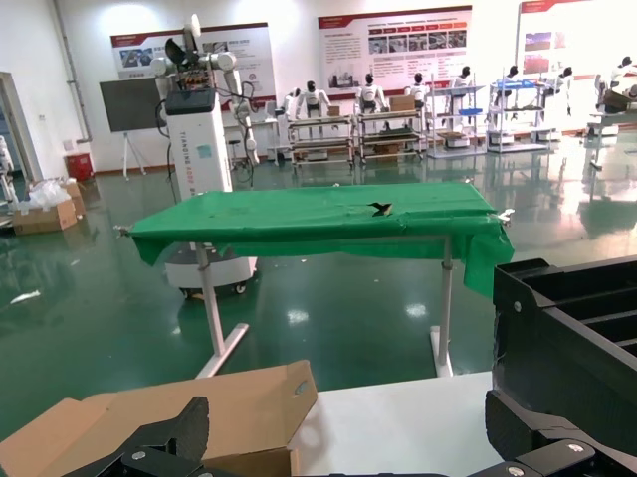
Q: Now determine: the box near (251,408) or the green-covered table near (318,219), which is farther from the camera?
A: the green-covered table
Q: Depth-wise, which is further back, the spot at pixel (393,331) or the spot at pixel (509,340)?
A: the spot at pixel (393,331)
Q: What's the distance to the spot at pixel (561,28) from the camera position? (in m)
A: 5.88 meters
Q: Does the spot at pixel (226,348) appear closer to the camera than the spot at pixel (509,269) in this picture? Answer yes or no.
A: no
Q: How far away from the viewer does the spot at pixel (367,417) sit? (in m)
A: 0.44 meters
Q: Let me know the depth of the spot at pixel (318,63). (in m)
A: 6.04 meters
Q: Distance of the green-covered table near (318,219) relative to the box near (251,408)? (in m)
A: 0.85 meters
